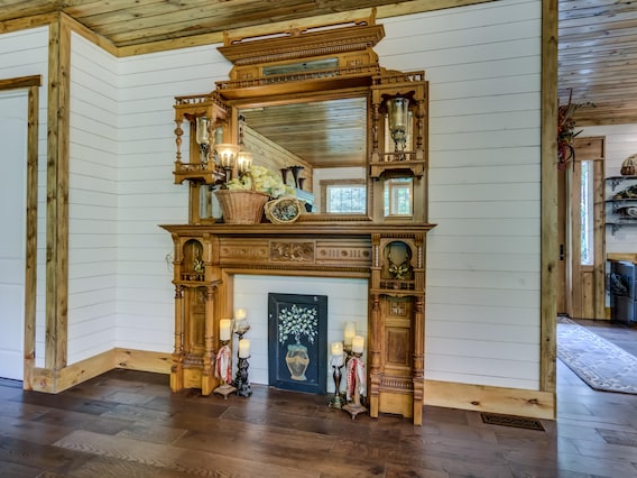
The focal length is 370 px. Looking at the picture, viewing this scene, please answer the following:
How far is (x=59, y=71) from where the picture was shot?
269cm

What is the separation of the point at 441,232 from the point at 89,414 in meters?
2.64

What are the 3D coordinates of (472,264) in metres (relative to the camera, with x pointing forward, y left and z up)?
(2.55, -1.05, -0.17)

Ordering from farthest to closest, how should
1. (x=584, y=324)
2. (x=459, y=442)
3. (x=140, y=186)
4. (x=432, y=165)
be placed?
(x=584, y=324)
(x=140, y=186)
(x=432, y=165)
(x=459, y=442)

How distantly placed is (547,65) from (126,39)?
3.26 m

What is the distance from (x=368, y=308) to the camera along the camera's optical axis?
8.53 feet

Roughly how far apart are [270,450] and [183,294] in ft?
4.51

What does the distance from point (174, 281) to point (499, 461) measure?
2353mm

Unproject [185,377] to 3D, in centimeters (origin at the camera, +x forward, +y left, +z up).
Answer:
(279, 103, -107)

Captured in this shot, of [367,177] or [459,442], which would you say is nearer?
[459,442]

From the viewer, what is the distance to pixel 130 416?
2.33 m

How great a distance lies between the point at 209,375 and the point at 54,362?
1.15 m

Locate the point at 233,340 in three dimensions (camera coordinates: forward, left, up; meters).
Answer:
(2.92, 0.68, -0.81)

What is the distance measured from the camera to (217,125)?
2.93m

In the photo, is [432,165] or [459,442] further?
[432,165]

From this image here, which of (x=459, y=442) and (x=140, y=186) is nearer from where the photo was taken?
(x=459, y=442)

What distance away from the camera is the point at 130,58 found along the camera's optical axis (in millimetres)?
3185

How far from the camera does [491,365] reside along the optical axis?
2.51m

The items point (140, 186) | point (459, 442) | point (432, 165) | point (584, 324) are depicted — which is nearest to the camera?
point (459, 442)

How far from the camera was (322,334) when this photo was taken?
2.72 m

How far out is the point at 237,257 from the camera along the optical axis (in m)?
2.79

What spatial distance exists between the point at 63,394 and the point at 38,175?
1655mm

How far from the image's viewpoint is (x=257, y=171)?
2.74 m
